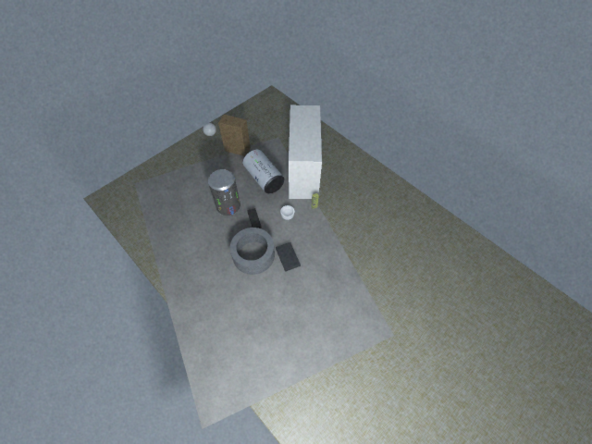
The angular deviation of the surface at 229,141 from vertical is 0 deg.
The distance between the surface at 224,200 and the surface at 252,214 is 4 inches.
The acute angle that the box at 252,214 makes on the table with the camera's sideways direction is 72 deg.
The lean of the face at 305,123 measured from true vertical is 90 deg.
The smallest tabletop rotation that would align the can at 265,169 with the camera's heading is 35 deg.
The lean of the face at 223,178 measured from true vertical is 90 deg.
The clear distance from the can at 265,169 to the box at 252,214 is 2 inches.
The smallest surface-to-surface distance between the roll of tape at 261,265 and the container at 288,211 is 3 inches.
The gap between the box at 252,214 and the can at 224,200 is 1 inch.
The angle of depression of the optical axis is 58 deg.
